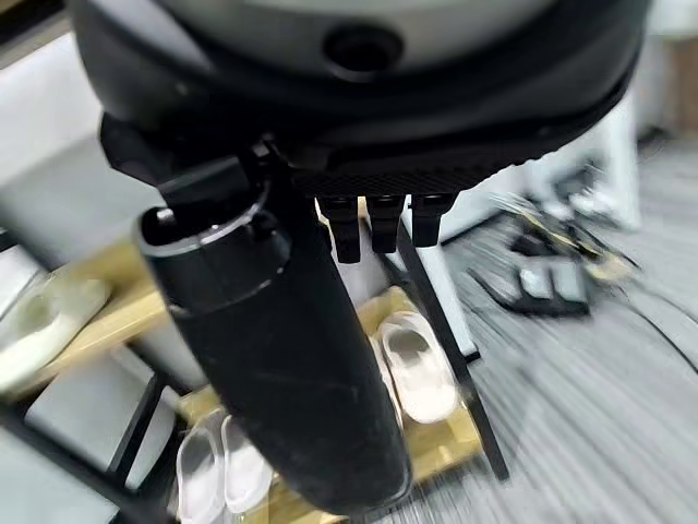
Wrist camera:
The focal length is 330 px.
What distance separates the surface at column 520, row 362 from the camera in meters? Reply in plain English.
Answer:
About 0.874 m.
Need depth of the surface at column 662, row 247 from the camera. Measure in meters. Reply in plain English.
Answer:
Maybe 0.968 m.
Work out how far the surface at column 492, row 448 is from the camera's viewpoint. Measure in meters. Reply in plain English.
Answer:
0.575 m.
Would you say the surface at column 462, row 472 lies more than 1 m from where the camera is? True or false?
Answer:
False.
Camera-to-surface at column 343, row 367 range in meters? Reply in plain English.
Answer:
Around 0.073 m.
What is the distance between the surface at column 343, row 367 and the surface at column 33, row 278, measured point to point in meters? Reply in plain English.
Answer:
Roughly 0.721 m in a straight line.
What's the camera depth reading for the surface at column 51, row 299 in meters? Reply in plain English.
Answer:
Close to 0.448 m.
At what distance from the camera does the surface at column 33, row 278 appear in meters? Reply in plain English.
Answer:
0.556 m or so.
